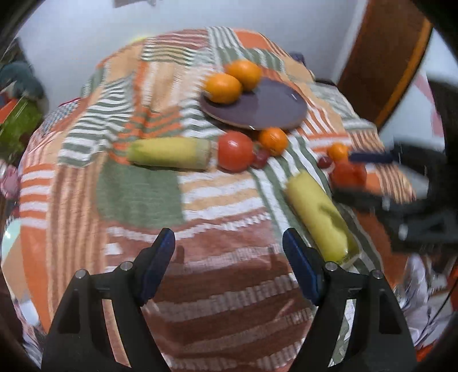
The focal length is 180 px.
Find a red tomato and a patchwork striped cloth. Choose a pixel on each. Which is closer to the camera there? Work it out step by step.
Red tomato: pixel (236, 155), depth ≈ 19.3 cm
Patchwork striped cloth: pixel (228, 306), depth ≈ 12.3 cm
Depths: 12.3 < 19.3
Answer: patchwork striped cloth
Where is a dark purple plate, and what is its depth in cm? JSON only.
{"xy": [274, 104], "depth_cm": 29.2}
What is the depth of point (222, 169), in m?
0.211
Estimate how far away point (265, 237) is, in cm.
16.2
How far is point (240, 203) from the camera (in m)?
0.186
